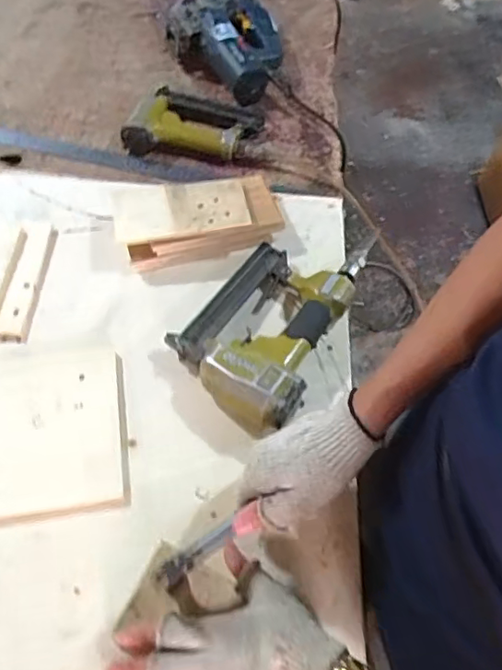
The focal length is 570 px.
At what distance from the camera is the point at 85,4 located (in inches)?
41.26

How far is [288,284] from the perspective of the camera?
2.301 ft

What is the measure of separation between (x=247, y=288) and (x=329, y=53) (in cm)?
55.5

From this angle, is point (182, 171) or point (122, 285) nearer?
point (122, 285)

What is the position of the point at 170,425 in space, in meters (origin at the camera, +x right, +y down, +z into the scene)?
(-0.087, 0.098, 0.622)

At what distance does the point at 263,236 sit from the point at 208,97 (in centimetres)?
32.1

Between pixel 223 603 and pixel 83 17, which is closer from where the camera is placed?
pixel 223 603

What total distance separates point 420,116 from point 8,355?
1731 millimetres

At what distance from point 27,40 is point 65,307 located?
611 mm

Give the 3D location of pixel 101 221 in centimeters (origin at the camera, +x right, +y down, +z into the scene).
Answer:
(-19.8, -15.1, 75.4)

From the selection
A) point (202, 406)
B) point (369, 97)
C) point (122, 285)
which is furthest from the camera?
point (369, 97)

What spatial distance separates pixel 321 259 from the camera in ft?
2.462

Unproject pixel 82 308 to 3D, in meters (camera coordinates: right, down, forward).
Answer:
(-0.203, -0.032, 0.686)

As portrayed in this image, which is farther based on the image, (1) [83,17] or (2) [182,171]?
(1) [83,17]

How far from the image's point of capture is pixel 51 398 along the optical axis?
617mm

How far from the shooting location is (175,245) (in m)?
0.700

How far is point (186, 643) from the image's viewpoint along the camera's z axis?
0.493 metres

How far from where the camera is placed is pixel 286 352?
2.069 ft

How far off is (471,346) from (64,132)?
0.700 metres

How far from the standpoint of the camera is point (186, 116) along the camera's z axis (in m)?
0.882

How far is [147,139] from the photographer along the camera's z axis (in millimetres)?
846

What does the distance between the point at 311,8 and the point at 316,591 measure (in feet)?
3.250

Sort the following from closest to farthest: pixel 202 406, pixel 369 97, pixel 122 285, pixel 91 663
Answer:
pixel 91 663
pixel 202 406
pixel 122 285
pixel 369 97
